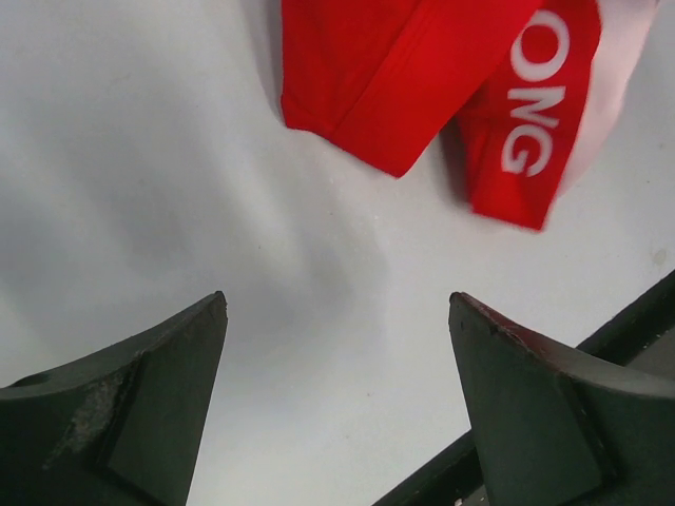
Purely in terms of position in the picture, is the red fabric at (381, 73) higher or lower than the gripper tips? In the picture, the red fabric at (381, 73) appears higher than the gripper tips.
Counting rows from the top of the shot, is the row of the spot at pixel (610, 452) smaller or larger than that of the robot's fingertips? The row number is larger for the spot at pixel (610, 452).
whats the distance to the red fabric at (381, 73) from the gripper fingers The red fabric at (381, 73) is 3.4 in away.
